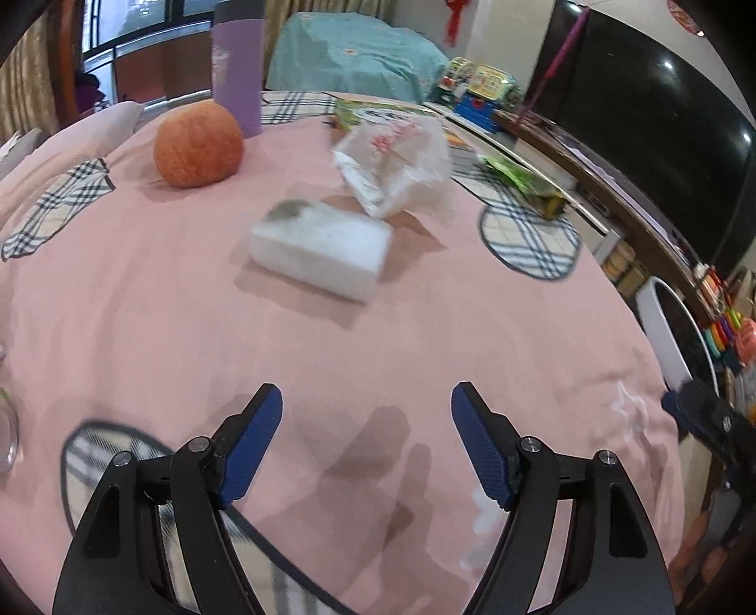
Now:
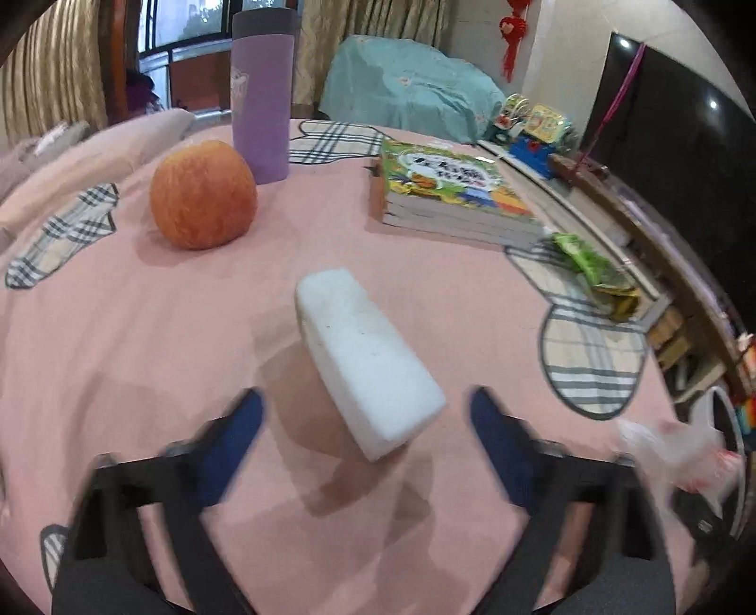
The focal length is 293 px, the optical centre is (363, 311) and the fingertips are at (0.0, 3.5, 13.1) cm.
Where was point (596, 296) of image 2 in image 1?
[528, 202]
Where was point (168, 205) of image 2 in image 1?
[177, 149]
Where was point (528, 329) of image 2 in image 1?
[468, 217]
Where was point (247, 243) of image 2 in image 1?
[240, 177]
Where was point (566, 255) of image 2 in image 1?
[498, 173]
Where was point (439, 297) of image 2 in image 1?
[394, 198]
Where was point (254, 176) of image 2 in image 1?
[241, 128]
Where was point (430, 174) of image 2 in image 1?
[379, 121]
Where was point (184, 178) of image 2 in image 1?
[191, 127]
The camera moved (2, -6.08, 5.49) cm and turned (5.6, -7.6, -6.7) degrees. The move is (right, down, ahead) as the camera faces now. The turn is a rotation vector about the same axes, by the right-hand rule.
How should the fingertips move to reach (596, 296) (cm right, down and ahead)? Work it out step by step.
Same point in image 1: (528, 202)
Lens distortion: too large to triangulate
Depth ~ 21.4 cm
Right of the camera ~ 22.3 cm
Down from the camera ~ -1.4 cm
Offset = (right, down, depth) - fingertips = (22.3, -1.4, 21.4) - (0.0, 3.5, 13.1) = (22.3, -4.9, 8.3) cm
Between the fingers? no
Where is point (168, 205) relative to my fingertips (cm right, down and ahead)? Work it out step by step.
Same point in image 1: (177, 149)
Lens distortion: too large to triangulate
Depth ~ 16.4 cm
Right of the camera ~ -13.9 cm
Down from the camera ~ -7.6 cm
Offset = (right, down, depth) - fingertips = (-13.9, -7.6, 16.4) - (0.0, 3.5, 13.1) = (-13.9, -11.1, 3.3) cm
Between the fingers? no
